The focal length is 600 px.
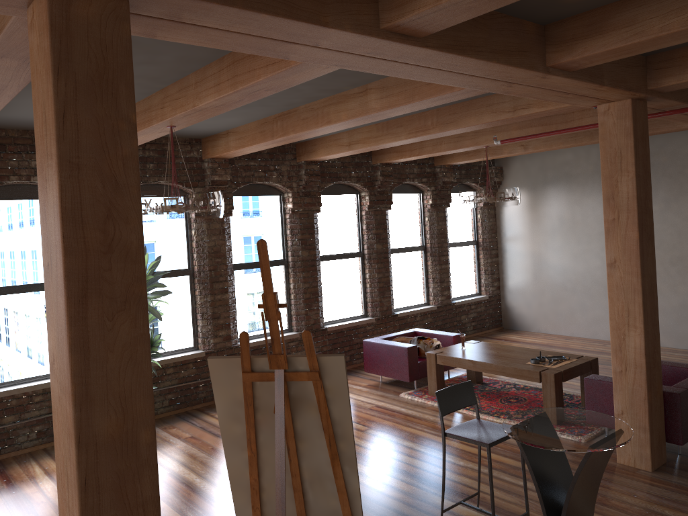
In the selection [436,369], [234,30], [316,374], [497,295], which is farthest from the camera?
[497,295]

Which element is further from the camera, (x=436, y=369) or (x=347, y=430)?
(x=436, y=369)

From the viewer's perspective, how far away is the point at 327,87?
519cm

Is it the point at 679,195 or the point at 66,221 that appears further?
the point at 679,195

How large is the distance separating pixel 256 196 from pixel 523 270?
5.50m

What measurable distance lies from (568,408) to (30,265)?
221 inches

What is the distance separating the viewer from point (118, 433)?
217cm

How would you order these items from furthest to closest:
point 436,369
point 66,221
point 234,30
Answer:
1. point 436,369
2. point 234,30
3. point 66,221

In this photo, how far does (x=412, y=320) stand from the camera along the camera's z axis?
9.97m

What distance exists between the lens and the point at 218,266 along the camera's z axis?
7725 mm

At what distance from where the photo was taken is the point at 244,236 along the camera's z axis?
8205mm

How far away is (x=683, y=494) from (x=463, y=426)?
1.85 metres

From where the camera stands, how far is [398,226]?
398 inches

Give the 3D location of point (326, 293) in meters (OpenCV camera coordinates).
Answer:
(-0.27, 0.96, 9.05)

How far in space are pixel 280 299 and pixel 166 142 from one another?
107 inches

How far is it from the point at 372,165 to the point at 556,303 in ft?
13.9

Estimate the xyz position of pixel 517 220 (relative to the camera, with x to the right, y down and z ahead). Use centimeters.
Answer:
(326, -20, 1118)

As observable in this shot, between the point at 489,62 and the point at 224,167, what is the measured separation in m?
4.75

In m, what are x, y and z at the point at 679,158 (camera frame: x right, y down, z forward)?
(5.05, -1.08, 8.95)

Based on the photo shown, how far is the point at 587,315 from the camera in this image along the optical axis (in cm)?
1021

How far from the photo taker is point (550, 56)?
12.5 feet

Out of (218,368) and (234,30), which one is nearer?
(234,30)

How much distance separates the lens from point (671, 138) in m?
9.03
